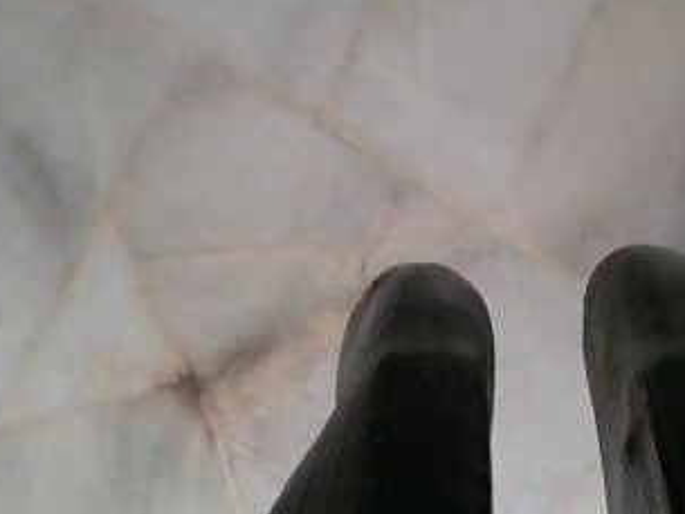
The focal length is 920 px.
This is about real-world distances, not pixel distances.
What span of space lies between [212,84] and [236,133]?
0.04 m

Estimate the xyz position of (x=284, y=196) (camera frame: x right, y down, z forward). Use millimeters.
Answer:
(-41, -43, 678)

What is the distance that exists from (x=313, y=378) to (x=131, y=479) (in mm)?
158

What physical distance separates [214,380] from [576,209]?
28.7cm

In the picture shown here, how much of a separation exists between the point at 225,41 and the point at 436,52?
154 mm

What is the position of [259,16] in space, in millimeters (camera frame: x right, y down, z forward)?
(-58, -172, 681)

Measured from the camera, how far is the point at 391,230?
0.66 m

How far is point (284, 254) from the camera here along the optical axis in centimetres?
67.9

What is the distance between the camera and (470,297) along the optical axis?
0.392 ft

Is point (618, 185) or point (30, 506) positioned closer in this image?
point (618, 185)

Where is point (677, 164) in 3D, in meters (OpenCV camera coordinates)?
(0.225, -0.062, 0.605)

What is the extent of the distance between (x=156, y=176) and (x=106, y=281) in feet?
0.28

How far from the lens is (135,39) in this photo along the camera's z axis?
0.71 meters

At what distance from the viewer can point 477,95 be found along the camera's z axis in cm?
64.0

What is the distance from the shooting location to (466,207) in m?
0.64

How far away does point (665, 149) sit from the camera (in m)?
0.61

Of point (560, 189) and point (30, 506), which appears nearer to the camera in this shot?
point (560, 189)

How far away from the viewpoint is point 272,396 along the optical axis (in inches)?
26.86

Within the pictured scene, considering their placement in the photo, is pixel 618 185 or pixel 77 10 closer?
pixel 618 185

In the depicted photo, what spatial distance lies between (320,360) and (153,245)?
149 mm

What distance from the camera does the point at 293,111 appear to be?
2.212ft
